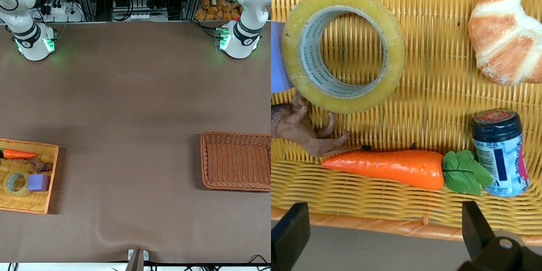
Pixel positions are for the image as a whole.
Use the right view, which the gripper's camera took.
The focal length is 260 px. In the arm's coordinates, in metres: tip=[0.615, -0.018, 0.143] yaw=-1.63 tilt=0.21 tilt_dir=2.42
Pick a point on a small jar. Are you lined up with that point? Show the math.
Small jar: pixel (499, 153)
Spot straight below the gripper: (408, 128)
Offset right in the image ≈ 0.091 m
Offset up in the image ≈ -0.006 m
Image right, in the arm's axes = (cos(yaw), sin(yaw)) = (cos(-1.63), sin(-1.63)) = (-0.059, -0.998)
Image up, in the arm's axes = (-sin(yaw), cos(yaw)) = (0.998, -0.059)
Move = offset right * image right + offset up * image up = 0.091 * (-0.059, -0.998) + (-0.006) * (0.998, -0.059) = (-0.011, -0.090) m
Goal = tip + move = (0.615, -0.018) + (-0.011, -0.090) = (0.604, -0.108) m
Length of the move = sqrt((-0.011)^2 + (-0.090)^2) = 0.091 m
Lined up (within 0.02 m)? 0.091 >= 0.02, so no
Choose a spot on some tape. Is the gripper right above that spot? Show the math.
Tape: pixel (392, 55)
Spot straight below the gripper: (408, 128)
Offset right in the image ≈ -0.009 m
Offset up in the image ≈ 0.086 m
Image right, in the arm's axes = (cos(yaw), sin(yaw)) = (cos(-1.63), sin(-1.63)) = (-0.059, -0.998)
Image up, in the arm's axes = (-sin(yaw), cos(yaw)) = (0.998, -0.059)
Move = offset right * image right + offset up * image up = -0.009 * (-0.059, -0.998) + 0.086 * (0.998, -0.059) = (0.086, 0.004) m
Goal = tip + move = (0.615, -0.018) + (0.086, 0.004) = (0.701, -0.014) m
Length of the move = sqrt(0.086^2 + 0.004^2) = 0.086 m
Lined up (within 0.02 m)? 0.086 >= 0.02, so no
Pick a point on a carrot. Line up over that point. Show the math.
Carrot: pixel (388, 166)
Spot straight below the gripper: (408, 128)
Offset right in the image ≈ -0.019 m
Offset up in the image ≈ -0.035 m
Image right, in the arm's axes = (cos(yaw), sin(yaw)) = (cos(-1.63), sin(-1.63)) = (-0.059, -0.998)
Image up, in the arm's axes = (-sin(yaw), cos(yaw)) = (0.998, -0.059)
Move = offset right * image right + offset up * image up = -0.019 * (-0.059, -0.998) + (-0.035) * (0.998, -0.059) = (-0.034, 0.021) m
Goal = tip + move = (0.615, -0.018) + (-0.034, 0.021) = (0.581, 0.003) m
Length of the move = sqrt((-0.034)^2 + 0.021^2) = 0.040 m
Lined up before the move (within 0.02 m)? 0.040 >= 0.02, so no
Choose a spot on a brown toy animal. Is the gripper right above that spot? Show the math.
Brown toy animal: pixel (297, 126)
Spot straight below the gripper: (408, 128)
Offset right in the image ≈ -0.117 m
Offset up in the image ≈ 0.010 m
Image right, in the arm's axes = (cos(yaw), sin(yaw)) = (cos(-1.63), sin(-1.63)) = (-0.059, -0.998)
Image up, in the arm's axes = (-sin(yaw), cos(yaw)) = (0.998, -0.059)
Move = offset right * image right + offset up * image up = -0.117 * (-0.059, -0.998) + 0.010 * (0.998, -0.059) = (0.017, 0.116) m
Goal = tip + move = (0.615, -0.018) + (0.017, 0.116) = (0.632, 0.098) m
Length of the move = sqrt(0.017^2 + 0.116^2) = 0.117 m
Lined up (within 0.02 m)? 0.117 >= 0.02, so no
